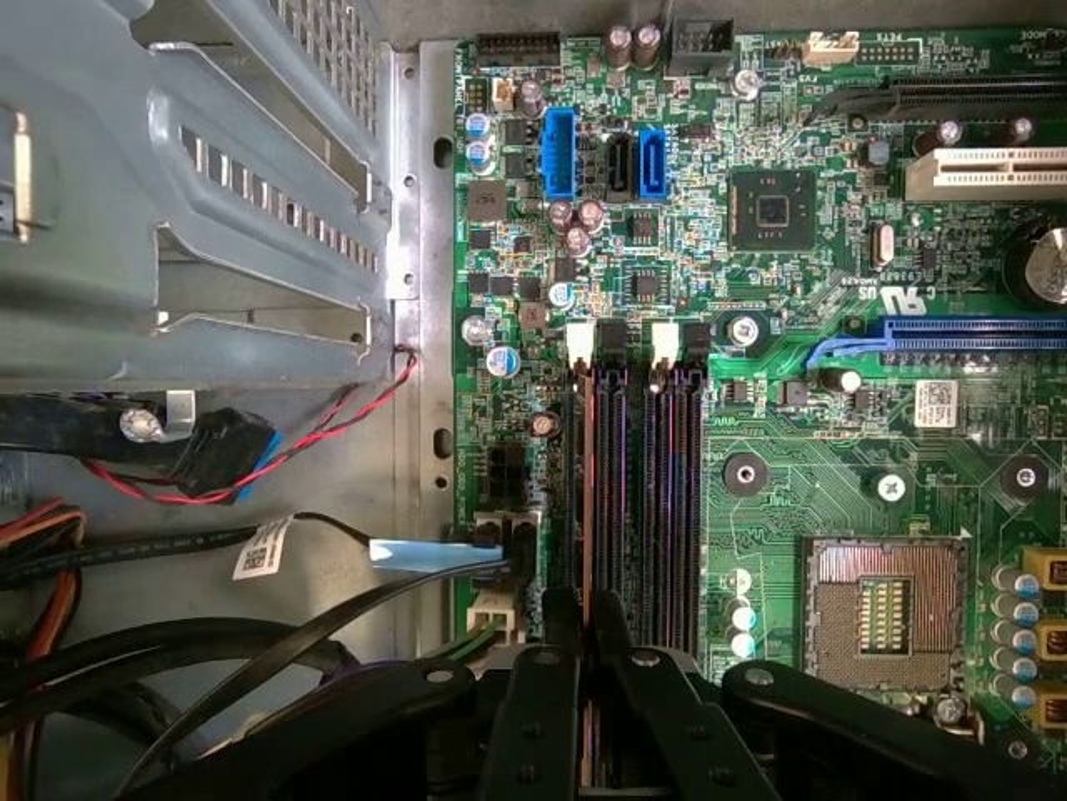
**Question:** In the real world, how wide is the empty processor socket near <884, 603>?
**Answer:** 4.2 centimetres.

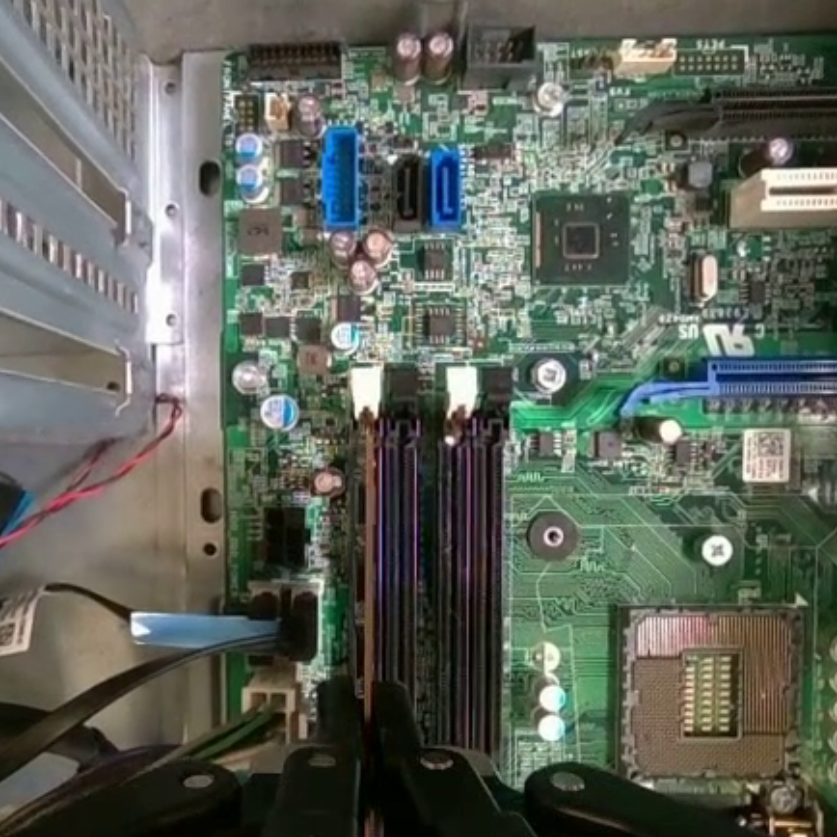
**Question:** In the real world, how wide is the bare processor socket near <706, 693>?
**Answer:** 4.2 centimetres.

